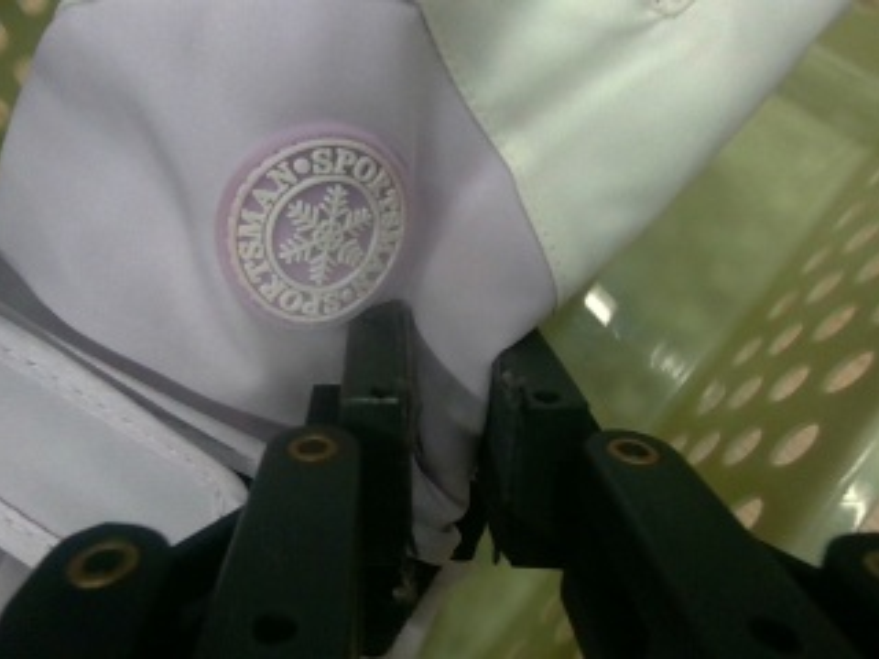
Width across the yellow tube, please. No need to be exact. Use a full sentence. I don't see any yellow tube in this image.
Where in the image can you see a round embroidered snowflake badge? (317,232)
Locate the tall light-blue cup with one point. I don't see the tall light-blue cup anywhere in the frame.
